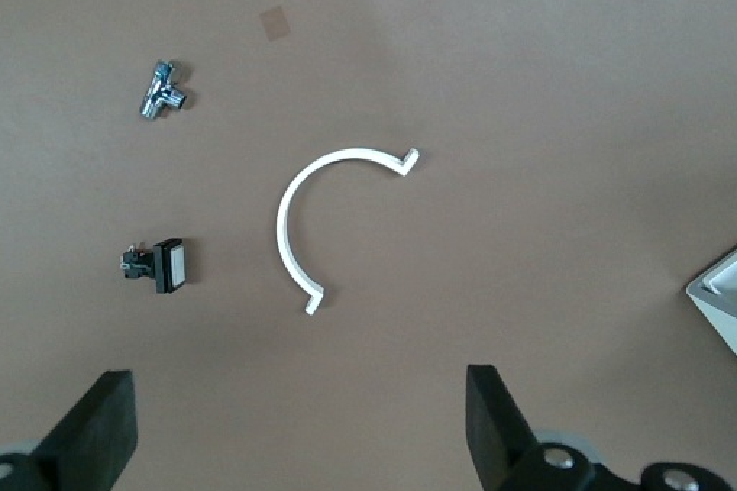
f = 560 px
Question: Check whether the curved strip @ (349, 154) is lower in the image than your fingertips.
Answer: No.

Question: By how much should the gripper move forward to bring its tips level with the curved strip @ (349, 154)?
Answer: 16 inches.

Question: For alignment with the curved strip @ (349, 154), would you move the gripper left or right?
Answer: Right.

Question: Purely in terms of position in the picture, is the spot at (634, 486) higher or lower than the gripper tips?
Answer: Lower.

